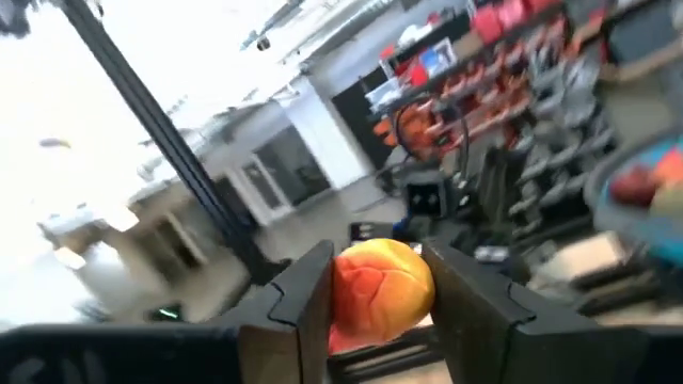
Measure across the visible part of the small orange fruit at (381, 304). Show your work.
Actual size ≈ 2.7 cm
Opposite edges: (381, 239), (381, 344)
Size in pixels = 344 - 239 = 105 px
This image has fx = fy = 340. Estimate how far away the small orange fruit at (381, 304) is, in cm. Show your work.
Distance = focal length · actual size / size in pixels = 340 · 2.7 / 105 = 8.7 cm
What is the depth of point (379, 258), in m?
0.089
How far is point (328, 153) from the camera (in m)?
4.851
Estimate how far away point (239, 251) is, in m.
0.609
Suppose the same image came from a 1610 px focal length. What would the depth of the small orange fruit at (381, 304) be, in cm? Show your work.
Distance = focal length · actual size / size in pixels = 1610 · 2.7 / 105 = 41.4 cm
